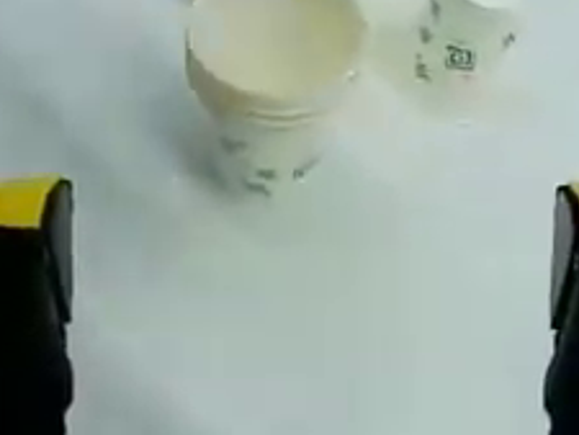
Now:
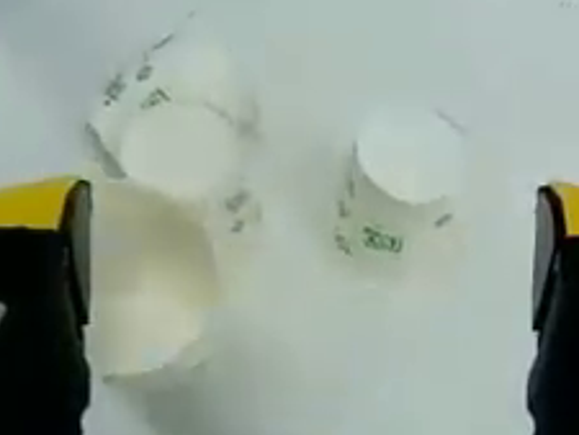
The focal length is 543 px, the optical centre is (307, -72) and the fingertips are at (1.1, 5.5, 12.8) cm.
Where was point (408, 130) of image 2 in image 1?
out of view
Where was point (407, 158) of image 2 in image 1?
out of view
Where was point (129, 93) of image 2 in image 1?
out of view
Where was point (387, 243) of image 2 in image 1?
[464, 59]
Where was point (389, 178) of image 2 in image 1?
out of view
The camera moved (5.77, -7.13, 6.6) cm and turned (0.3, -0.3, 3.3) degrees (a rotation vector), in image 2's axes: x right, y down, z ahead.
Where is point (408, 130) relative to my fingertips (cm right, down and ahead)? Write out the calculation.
Match in image 1: out of view, so can't triangulate
Depth ≈ 23.1 cm
Right of the camera ≈ 4.6 cm
Down from the camera ≈ 9.2 cm
From the fingertips = (right, down, depth) - fingertips = (4.6, 9.2, 23.1) - (1.1, 5.5, 12.8) = (3.5, 3.7, 10.3) cm
If I closed now, would that point be between the fingertips? no
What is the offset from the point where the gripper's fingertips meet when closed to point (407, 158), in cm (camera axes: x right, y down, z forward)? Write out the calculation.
Match in image 1: out of view, so can't triangulate
Depth ≈ 21.8 cm
Right of the camera ≈ 4.4 cm
Down from the camera ≈ 10.0 cm
From the fingertips = (right, down, depth) - fingertips = (4.4, 10.0, 21.8) - (1.1, 5.5, 12.8) = (3.3, 4.5, 9.0) cm
If I closed now, would that point be between the fingertips? no
